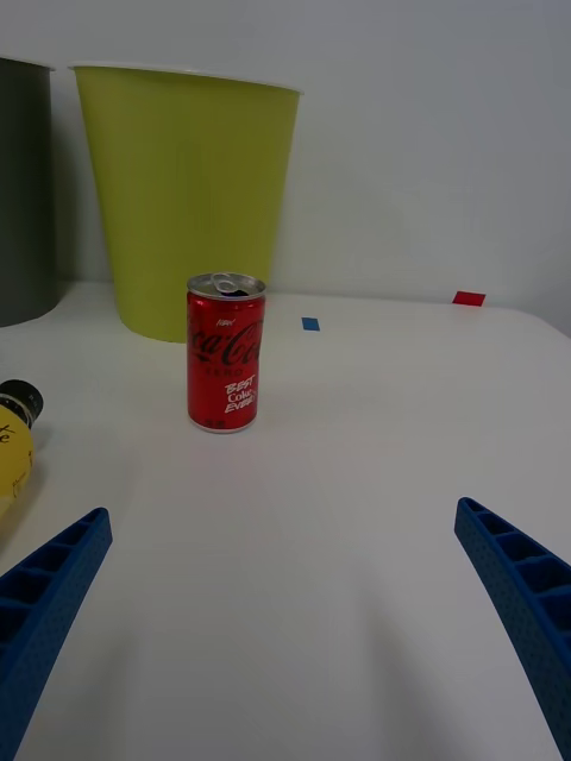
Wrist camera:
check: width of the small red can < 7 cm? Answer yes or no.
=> yes
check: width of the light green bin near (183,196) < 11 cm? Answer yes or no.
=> no
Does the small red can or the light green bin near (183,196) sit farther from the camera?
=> the light green bin
